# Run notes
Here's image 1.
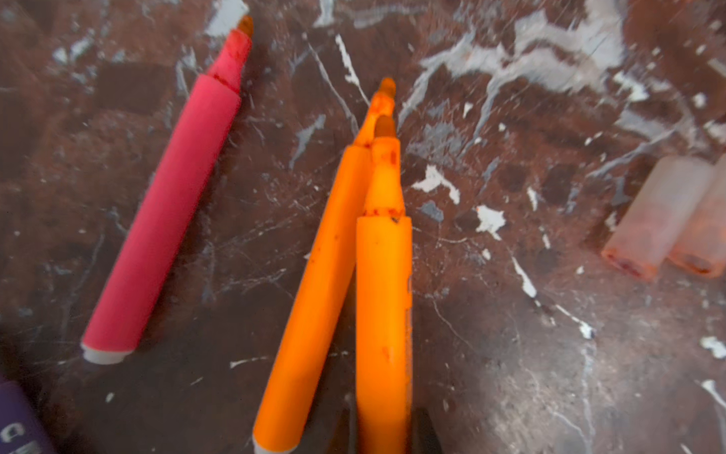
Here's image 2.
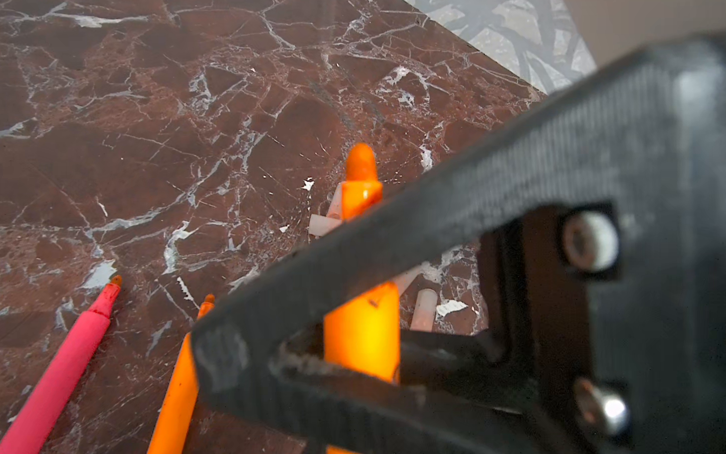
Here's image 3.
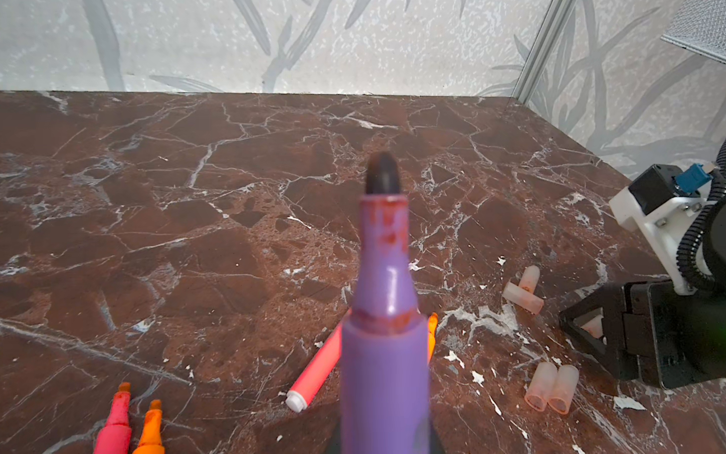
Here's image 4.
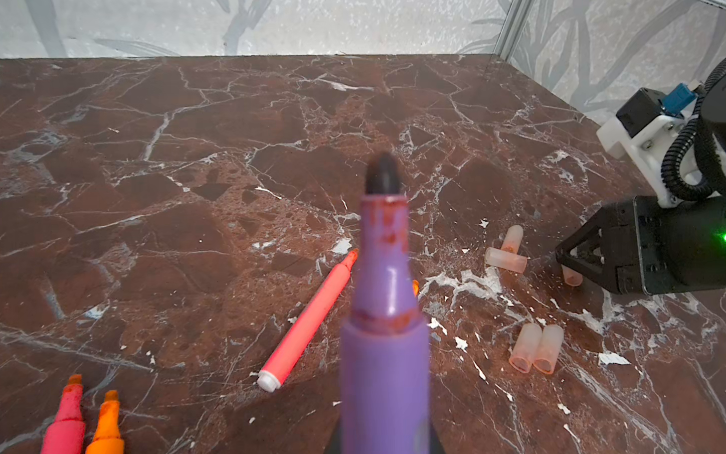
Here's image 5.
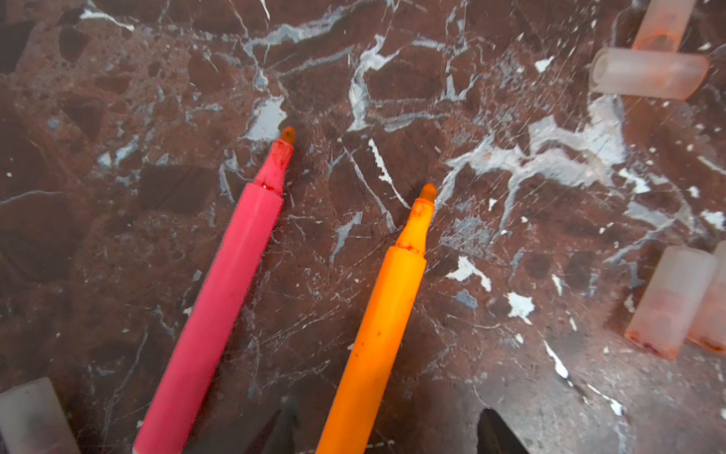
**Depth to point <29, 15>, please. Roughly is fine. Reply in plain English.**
Depth: 171 millimetres.

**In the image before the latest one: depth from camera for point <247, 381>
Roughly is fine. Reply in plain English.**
The depth is 214 millimetres.

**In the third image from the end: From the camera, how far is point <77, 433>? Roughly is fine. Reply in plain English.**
198 millimetres.

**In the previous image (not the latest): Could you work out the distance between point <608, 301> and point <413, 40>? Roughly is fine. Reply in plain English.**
Around 576 millimetres.

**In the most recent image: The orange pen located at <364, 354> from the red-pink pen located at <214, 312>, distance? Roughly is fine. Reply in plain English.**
Best guess: 55 millimetres.

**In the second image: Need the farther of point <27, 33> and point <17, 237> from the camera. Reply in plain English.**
That's point <27, 33>.

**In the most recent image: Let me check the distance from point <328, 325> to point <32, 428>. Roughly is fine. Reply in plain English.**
approx 108 millimetres

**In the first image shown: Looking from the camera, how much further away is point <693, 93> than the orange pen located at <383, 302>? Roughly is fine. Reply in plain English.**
It's 28 millimetres farther away.

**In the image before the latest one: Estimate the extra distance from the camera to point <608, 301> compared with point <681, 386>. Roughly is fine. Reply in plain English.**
51 millimetres, approximately.

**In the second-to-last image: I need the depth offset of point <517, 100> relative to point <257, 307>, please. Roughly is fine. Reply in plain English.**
Just about 344 millimetres.

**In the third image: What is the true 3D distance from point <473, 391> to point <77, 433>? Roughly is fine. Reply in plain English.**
It comes to 250 millimetres.

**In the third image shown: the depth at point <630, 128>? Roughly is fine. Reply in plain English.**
I'd say 632 millimetres.

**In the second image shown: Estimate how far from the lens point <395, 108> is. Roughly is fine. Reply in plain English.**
Estimated at 402 millimetres.

